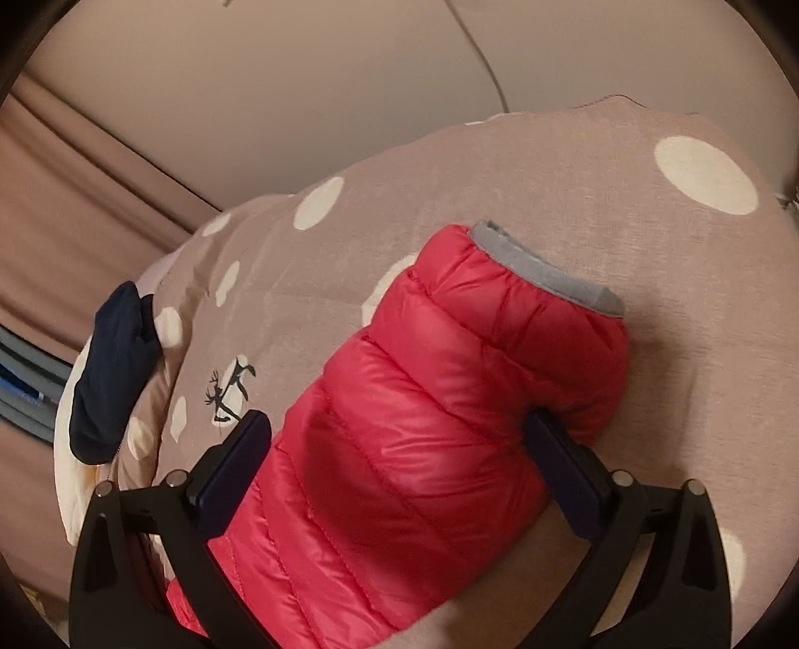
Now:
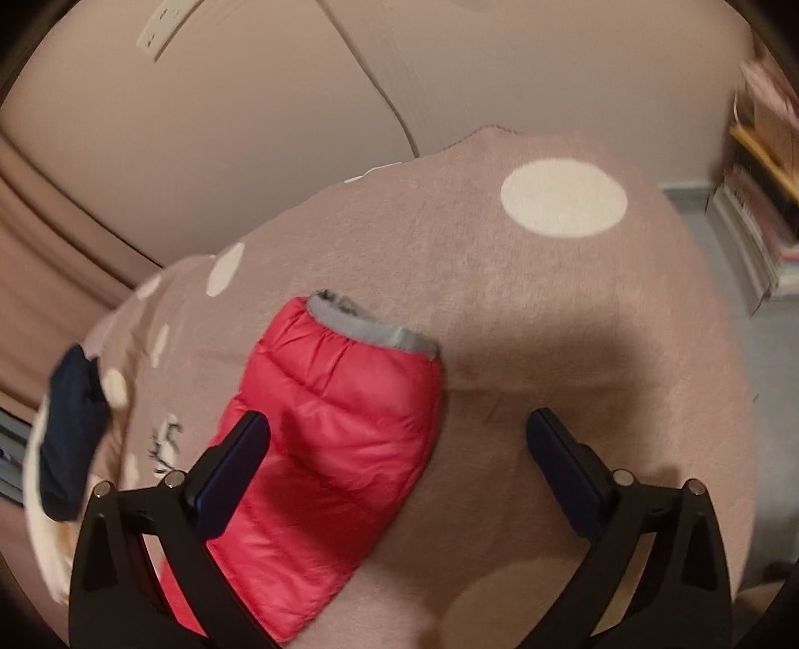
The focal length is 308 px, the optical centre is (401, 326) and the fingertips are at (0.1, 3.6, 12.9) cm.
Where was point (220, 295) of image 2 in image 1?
[313, 228]
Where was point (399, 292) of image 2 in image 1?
[566, 234]
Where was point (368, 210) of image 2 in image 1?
[511, 149]
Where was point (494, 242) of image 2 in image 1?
[659, 202]
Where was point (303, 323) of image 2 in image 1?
[478, 261]
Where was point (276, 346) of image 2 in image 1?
[442, 286]
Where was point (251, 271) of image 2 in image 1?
[358, 203]
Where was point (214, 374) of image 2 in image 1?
[308, 312]
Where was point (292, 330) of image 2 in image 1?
[463, 268]
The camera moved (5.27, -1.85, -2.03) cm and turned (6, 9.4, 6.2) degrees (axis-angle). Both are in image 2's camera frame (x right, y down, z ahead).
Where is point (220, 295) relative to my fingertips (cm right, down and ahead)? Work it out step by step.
In image 1: (313, 228)
Lens distortion: too large to triangulate
Depth by eye ≈ 25.6 cm
Right of the camera ≈ -17.3 cm
Down from the camera ≈ -3.0 cm
From the fingertips = (right, down, depth) - fingertips = (-17.3, -3.0, 25.6) - (0.1, 3.6, 12.9) = (-17.4, -6.6, 12.7) cm
If I closed now, would that point be between the fingertips? no
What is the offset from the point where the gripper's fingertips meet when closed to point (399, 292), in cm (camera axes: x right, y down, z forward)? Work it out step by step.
In image 1: (566, 234)
Lens distortion: too large to triangulate
Depth by eye ≈ 15.6 cm
Right of the camera = (x - centre x) × depth / focal length = (399 - 401) × 15.6 / 308 = -0.1 cm
Down from the camera = (y - centre y) × depth / focal length = (292 - 326) × 15.6 / 308 = -1.7 cm
From the fingertips = (right, down, depth) - fingertips = (-0.1, -1.7, 15.6) - (0.1, 3.6, 12.9) = (-0.2, -5.3, 2.7) cm
If I closed now, would that point be between the fingertips? no
